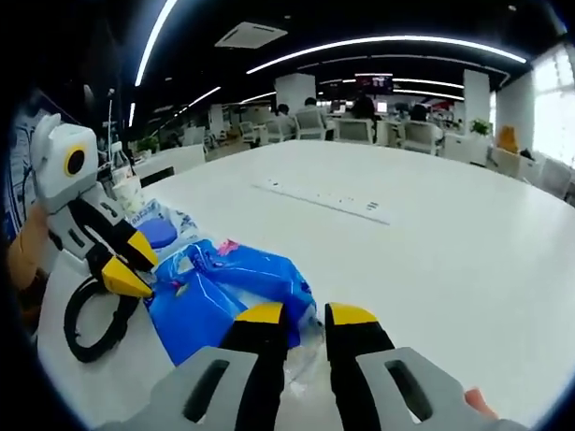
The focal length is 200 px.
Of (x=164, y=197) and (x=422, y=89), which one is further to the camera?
(x=422, y=89)

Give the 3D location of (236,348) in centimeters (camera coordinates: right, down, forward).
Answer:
(-2.2, 5.5, 6.7)

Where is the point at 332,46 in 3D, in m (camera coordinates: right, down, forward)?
(0.868, -3.682, 3.037)

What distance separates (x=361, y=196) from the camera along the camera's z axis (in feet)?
1.065

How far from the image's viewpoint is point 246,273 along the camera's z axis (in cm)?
14.0

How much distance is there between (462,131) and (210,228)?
590.7 centimetres

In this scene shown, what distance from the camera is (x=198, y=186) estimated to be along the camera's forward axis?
48.2 cm

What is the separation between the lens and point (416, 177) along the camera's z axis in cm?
39.5

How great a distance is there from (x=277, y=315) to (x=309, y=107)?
3435 millimetres

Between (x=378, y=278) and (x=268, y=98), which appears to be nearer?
(x=378, y=278)

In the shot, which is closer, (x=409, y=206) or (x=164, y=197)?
(x=409, y=206)

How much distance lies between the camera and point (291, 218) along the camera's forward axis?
0.286m

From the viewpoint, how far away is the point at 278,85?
454.0 centimetres

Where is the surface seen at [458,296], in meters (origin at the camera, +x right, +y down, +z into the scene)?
(0.156, 0.077, 0.119)

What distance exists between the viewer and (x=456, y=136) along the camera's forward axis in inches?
77.53

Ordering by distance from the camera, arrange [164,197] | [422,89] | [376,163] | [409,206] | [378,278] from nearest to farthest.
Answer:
[378,278] < [409,206] < [164,197] < [376,163] < [422,89]

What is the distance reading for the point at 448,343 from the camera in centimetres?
8.7

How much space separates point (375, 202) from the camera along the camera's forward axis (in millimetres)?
300

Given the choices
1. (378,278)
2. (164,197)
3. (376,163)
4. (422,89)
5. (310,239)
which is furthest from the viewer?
(422,89)

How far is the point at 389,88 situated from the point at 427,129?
1.152m

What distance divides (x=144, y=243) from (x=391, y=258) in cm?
25.6

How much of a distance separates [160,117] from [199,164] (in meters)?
4.029

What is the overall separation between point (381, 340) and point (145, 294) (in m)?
0.181
